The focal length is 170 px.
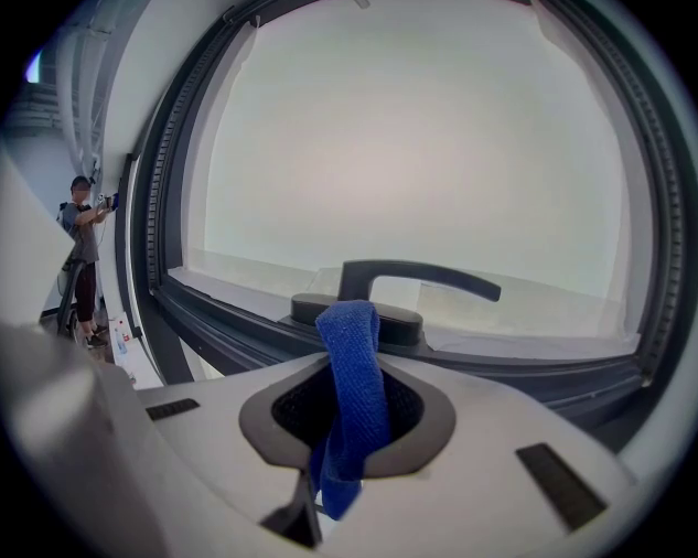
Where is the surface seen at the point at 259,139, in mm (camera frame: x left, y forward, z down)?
(126, 173, -194)

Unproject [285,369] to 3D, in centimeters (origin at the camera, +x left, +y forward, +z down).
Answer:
(3.4, 7.8, 4.8)

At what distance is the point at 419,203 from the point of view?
0.13 metres

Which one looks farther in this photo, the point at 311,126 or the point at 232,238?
the point at 232,238

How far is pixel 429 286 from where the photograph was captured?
0.14 meters

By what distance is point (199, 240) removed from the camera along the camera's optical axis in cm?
24.9

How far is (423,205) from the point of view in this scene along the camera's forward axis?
0.433 ft

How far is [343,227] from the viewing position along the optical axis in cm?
16.0

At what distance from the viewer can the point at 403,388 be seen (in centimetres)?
6.6

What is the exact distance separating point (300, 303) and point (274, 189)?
0.14 metres

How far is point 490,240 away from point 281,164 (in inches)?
9.34

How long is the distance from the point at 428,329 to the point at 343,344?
0.10 meters

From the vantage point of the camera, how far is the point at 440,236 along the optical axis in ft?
0.43

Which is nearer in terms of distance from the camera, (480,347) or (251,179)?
(480,347)

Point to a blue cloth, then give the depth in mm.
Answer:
(350,329), 83 mm

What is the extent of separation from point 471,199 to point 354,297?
134 millimetres

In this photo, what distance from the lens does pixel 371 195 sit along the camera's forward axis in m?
0.14

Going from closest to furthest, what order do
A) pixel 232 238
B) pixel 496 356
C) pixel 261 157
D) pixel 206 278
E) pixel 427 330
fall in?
pixel 496 356
pixel 427 330
pixel 261 157
pixel 232 238
pixel 206 278
